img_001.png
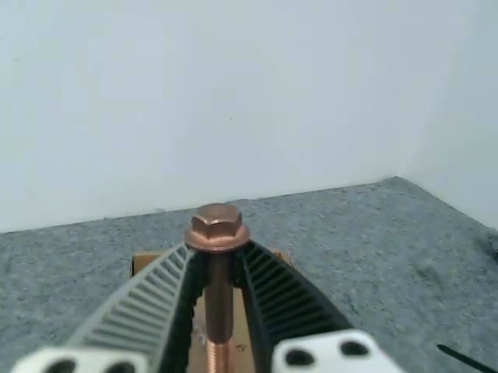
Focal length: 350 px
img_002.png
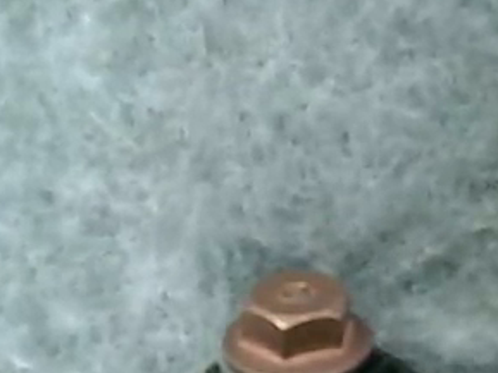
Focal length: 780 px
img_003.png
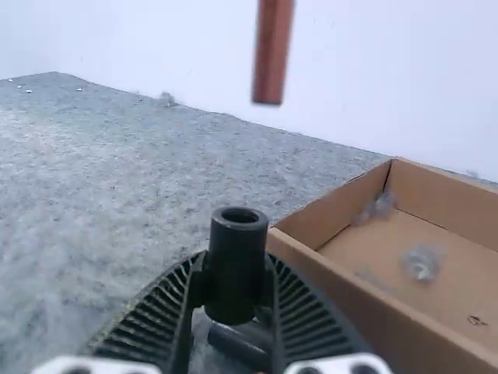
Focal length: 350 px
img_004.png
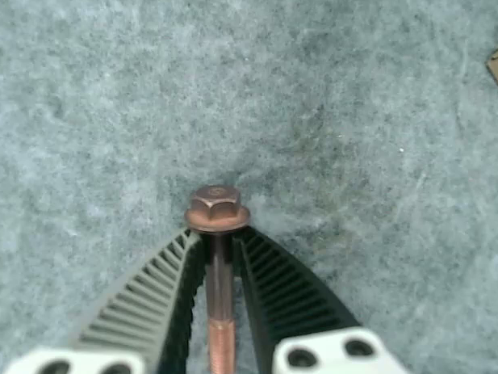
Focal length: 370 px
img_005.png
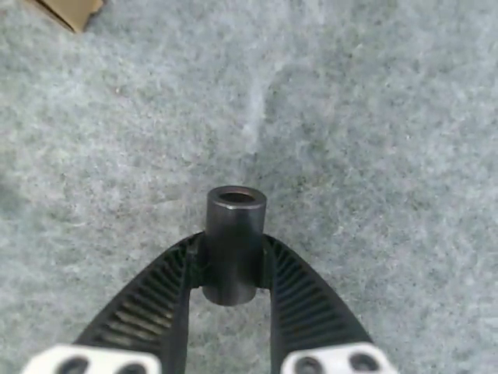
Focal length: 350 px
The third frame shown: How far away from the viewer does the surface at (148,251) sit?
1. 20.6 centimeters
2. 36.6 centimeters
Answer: 1
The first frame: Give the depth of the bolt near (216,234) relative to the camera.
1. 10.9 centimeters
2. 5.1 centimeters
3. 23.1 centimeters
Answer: 1
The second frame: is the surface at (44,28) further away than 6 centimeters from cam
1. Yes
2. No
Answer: 1
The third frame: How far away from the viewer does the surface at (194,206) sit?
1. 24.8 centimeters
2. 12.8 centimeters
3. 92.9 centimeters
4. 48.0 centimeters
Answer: 1
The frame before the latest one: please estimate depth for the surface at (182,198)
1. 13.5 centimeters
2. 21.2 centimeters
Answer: 1
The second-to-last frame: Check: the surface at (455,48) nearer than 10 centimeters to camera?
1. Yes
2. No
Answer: 2
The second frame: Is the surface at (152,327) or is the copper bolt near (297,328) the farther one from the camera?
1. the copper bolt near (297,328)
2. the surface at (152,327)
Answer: 2
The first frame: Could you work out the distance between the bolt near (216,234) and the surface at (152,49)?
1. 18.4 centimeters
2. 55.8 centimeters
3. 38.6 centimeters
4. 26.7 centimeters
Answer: 3
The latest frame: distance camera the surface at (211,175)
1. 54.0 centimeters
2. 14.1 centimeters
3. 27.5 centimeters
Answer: 2
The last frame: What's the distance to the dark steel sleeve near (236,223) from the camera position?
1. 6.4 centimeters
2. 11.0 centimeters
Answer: 2
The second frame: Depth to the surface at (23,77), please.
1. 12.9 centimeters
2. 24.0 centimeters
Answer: 1
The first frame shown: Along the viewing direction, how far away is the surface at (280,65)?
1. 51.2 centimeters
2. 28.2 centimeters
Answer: 1
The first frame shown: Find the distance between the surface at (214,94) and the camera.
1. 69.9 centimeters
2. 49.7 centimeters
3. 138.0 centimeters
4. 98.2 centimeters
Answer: 2
